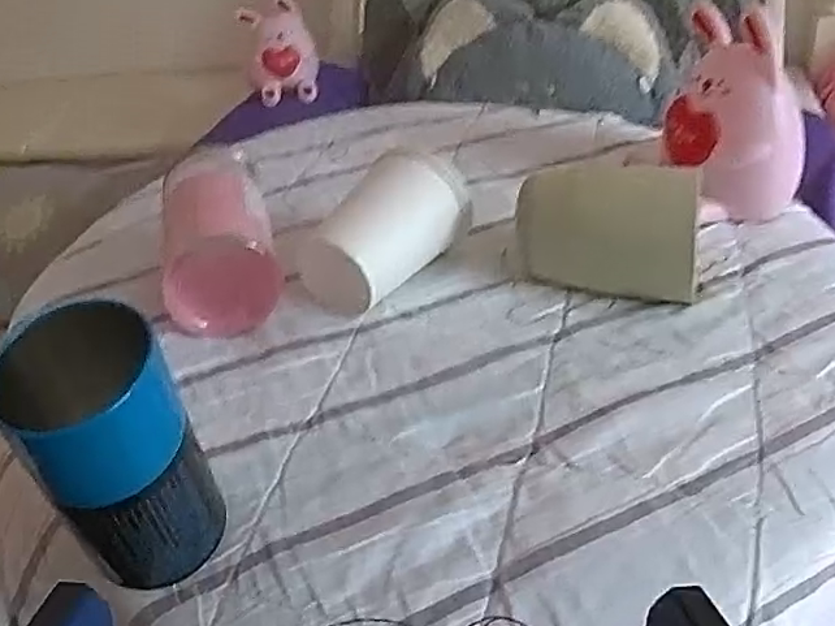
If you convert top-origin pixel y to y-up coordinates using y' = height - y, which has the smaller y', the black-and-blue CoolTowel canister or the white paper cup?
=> the black-and-blue CoolTowel canister
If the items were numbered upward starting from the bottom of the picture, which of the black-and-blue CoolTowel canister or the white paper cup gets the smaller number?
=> the black-and-blue CoolTowel canister
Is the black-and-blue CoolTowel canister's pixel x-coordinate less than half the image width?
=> yes
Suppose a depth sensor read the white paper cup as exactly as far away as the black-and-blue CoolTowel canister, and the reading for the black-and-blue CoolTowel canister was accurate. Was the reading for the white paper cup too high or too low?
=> too low
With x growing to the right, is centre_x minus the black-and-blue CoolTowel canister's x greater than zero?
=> yes
